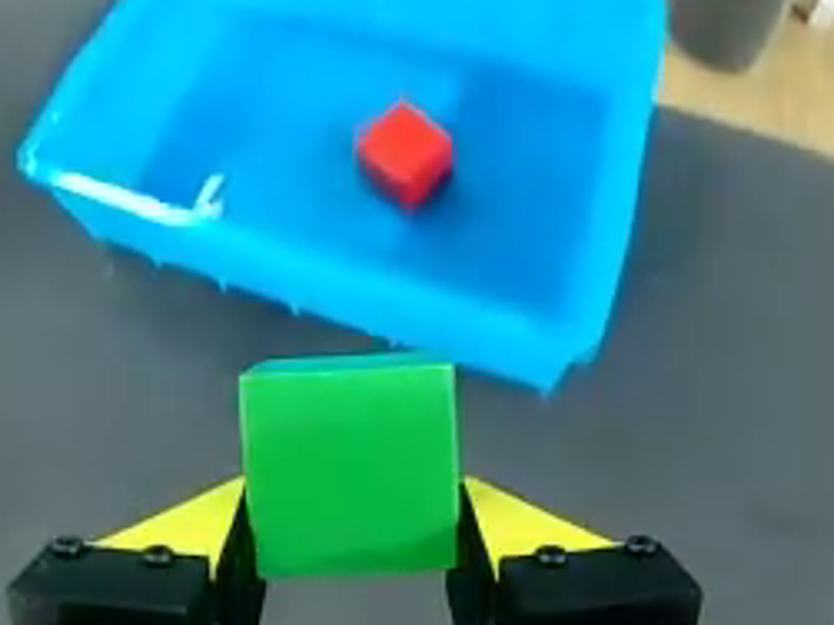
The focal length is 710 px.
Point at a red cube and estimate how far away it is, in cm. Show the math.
Position in the image: (407, 154)
Endpoints: (375, 123), (441, 188)
Apparent span = √((441 − 375)² + (188 − 123)²) = 93 px
Real span ≈ 3.8 cm
Distance from the camera = focal length × real span ÷ apparent span = 710 × 3.8 ÷ 93 = 29.0 cm
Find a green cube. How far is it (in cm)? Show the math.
Position in the image: (347, 437)
Endpoints: (245, 469), (457, 462)
Apparent span = √((457 − 245)² + (469 − 462)²) = 212 px
Real span ≈ 3.2 cm
Distance from the camera = focal length × real span ÷ apparent span = 710 × 3.2 ÷ 212 = 10.7 cm
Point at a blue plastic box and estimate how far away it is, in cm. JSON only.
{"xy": [207, 114], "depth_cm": 33.5}
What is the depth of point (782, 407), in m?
0.25
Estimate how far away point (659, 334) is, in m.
0.27
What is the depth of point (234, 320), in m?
0.29
